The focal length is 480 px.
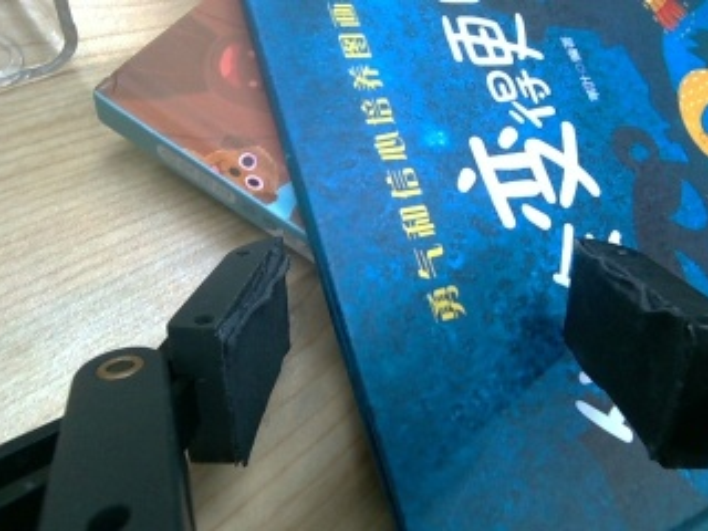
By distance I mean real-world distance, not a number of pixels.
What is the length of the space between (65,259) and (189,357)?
6.0cm

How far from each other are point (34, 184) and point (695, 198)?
0.533ft

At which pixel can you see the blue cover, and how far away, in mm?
(487, 200), 98 mm

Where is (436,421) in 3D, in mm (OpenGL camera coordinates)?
(15, -27, -83)

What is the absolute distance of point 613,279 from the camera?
7.7 centimetres

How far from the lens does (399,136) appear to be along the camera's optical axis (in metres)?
0.10

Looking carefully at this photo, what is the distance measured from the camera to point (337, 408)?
11.2 centimetres

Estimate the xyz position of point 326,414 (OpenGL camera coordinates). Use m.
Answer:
(-0.006, -0.034, -0.111)

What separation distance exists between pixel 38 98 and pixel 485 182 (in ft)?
0.35

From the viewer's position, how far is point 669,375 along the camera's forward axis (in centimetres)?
6.4

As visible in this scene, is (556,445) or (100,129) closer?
(556,445)

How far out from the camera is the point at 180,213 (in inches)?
4.63

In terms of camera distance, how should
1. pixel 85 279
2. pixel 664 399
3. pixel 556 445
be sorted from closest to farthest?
1. pixel 664 399
2. pixel 556 445
3. pixel 85 279

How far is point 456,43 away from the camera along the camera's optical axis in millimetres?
111

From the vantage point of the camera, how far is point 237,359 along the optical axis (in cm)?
6.9

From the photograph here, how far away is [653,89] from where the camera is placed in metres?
0.14

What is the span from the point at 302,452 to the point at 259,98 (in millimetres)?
79

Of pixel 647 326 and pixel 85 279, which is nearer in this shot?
pixel 647 326
